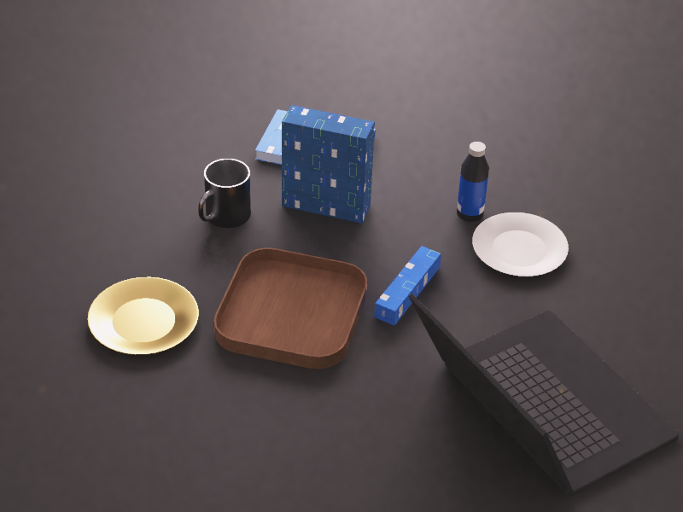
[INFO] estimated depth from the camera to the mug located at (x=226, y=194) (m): 2.7
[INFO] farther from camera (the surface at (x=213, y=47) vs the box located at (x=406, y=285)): surface at (x=213, y=47)
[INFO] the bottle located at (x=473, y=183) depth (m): 2.8
